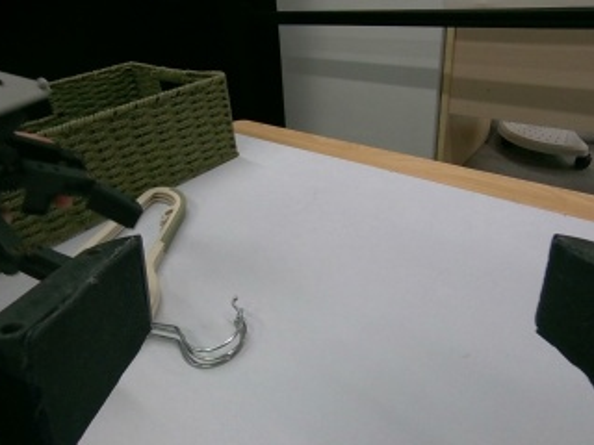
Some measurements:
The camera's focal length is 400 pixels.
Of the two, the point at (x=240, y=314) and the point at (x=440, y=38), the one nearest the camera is the point at (x=240, y=314).
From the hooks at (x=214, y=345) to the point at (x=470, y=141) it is 69 in.
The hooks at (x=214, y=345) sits 12 in from the camera.
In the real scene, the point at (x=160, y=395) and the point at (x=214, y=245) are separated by 7 in, point to point.
